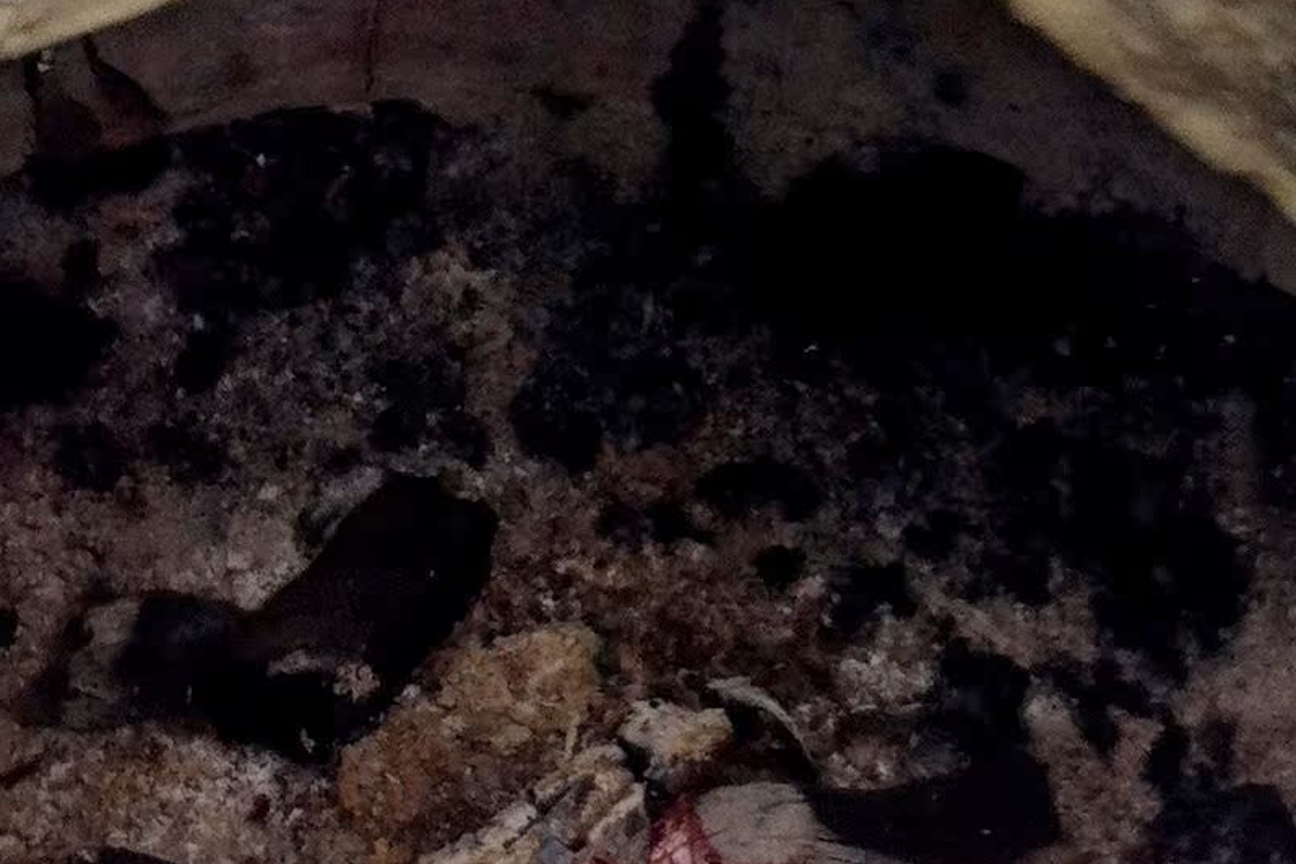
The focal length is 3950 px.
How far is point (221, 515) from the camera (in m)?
0.874
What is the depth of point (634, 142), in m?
0.885
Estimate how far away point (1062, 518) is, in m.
0.887
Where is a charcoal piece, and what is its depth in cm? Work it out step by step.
Pixel: (288, 635)
Edges: (51, 720), (489, 557)
Apparent span = √((489 − 51)² + (720 − 557)²) = 467 px
Physical span ≈ 10.3 cm
Depth = focal length × physical span / apparent span = 3950 × 10.3 / 467 = 87.1 cm
